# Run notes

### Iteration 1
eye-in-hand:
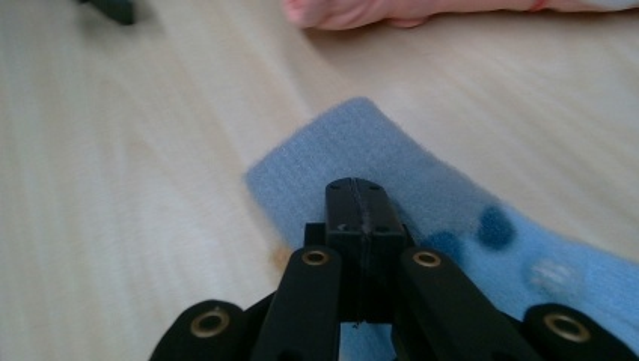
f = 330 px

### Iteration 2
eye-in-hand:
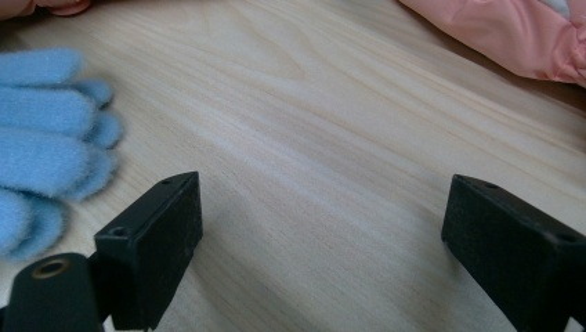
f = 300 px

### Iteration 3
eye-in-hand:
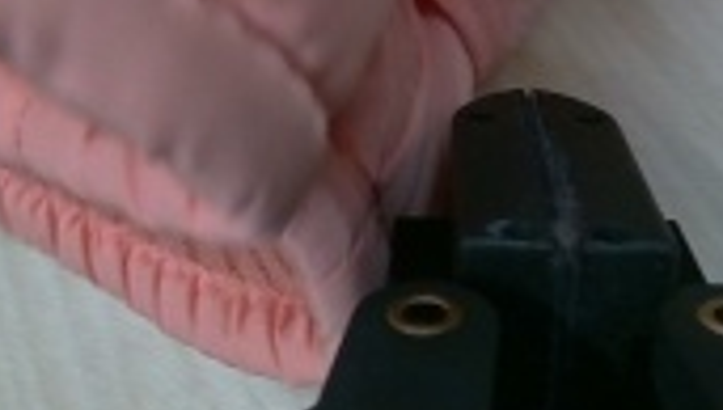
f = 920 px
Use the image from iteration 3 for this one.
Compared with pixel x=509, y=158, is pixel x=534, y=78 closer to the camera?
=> No
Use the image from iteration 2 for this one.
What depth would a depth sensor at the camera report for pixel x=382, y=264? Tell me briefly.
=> That's 3.9 in.
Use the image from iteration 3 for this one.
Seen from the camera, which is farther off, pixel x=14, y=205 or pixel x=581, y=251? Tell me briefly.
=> Pixel x=14, y=205 is farther.
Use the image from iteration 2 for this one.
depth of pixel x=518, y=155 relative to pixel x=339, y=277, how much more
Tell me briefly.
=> About 0.8 in further away.
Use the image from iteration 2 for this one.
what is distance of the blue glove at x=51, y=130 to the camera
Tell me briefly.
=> Around 4.1 in.
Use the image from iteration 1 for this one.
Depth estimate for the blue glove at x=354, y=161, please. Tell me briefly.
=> Somewhere near 4.3 in.
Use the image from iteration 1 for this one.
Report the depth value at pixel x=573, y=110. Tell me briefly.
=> 4.9 in from the camera.
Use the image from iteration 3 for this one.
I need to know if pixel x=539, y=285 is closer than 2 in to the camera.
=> No
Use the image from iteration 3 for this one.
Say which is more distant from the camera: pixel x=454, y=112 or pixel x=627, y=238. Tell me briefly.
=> Pixel x=454, y=112 sits farther back.
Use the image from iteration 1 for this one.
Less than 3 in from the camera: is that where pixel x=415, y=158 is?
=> No
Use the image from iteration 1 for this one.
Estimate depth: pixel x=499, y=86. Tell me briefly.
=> Estimated at 5.2 in.
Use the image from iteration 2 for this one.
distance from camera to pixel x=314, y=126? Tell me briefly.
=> About 4.9 in from the camera.
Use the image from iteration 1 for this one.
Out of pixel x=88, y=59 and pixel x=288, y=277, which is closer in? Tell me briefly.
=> Pixel x=288, y=277 is closest.
